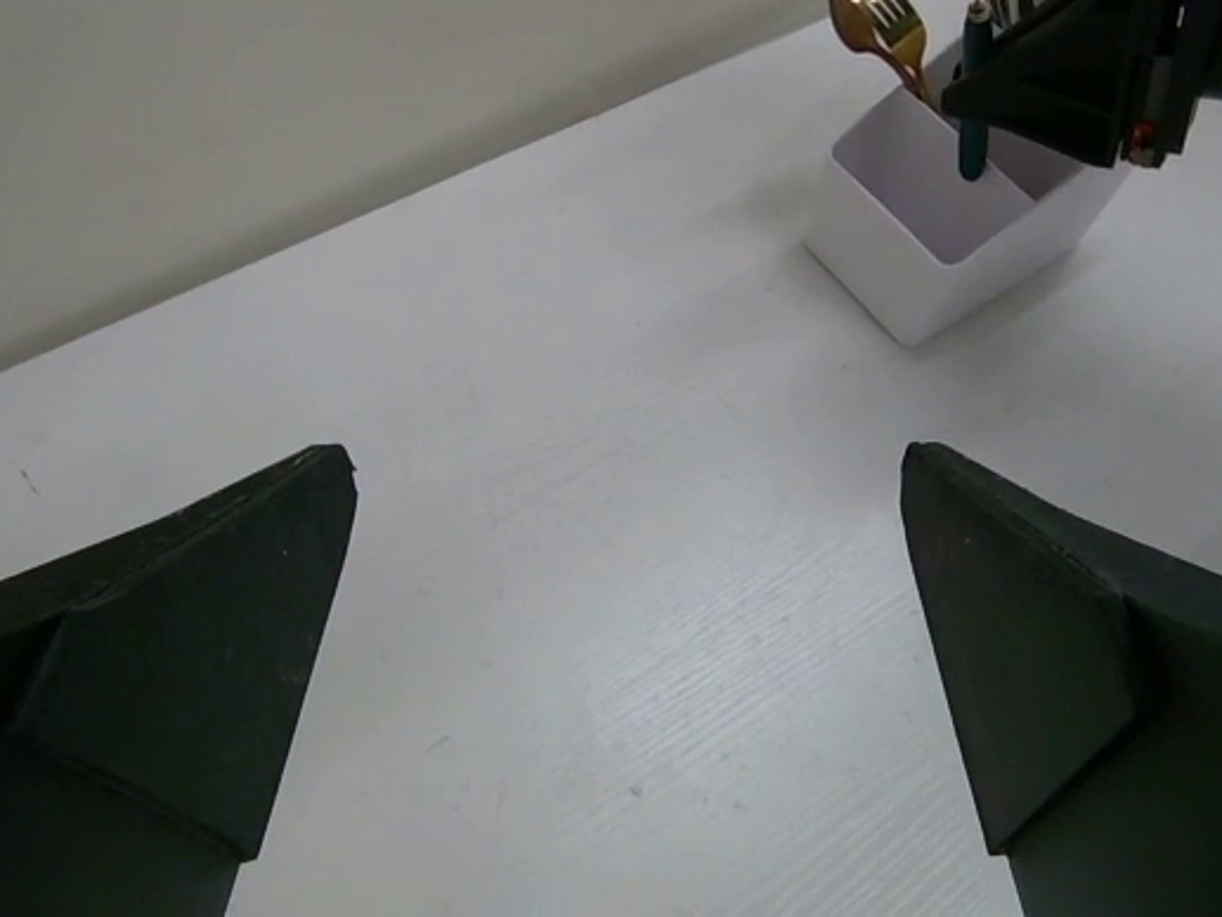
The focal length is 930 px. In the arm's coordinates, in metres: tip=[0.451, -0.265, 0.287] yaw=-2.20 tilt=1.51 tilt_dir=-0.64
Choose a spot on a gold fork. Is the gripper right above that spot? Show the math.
Gold fork: pixel (873, 17)
Spot straight below the gripper: (605, 794)
Gap right in the picture ≈ 0.117 m
Gap up in the picture ≈ 0.310 m
Picture right, in the arm's axes = (cos(yaw), sin(yaw)) = (cos(-2.20), sin(-2.20)) = (-0.589, -0.808)
Picture up, in the arm's axes = (-sin(yaw), cos(yaw)) = (0.808, -0.589)
Move = gap right · picture right + gap up · picture up = 0.117 · (-0.589, -0.808) + 0.310 · (0.808, -0.589) = (0.182, -0.277) m
Target = tip + move = (0.451, -0.265) + (0.182, -0.277) = (0.633, -0.542) m
Distance to move = √(0.182² + (-0.277)²) = 0.331 m
Lined up (within 0.02 m)? 0.331 ≥ 0.02, so no
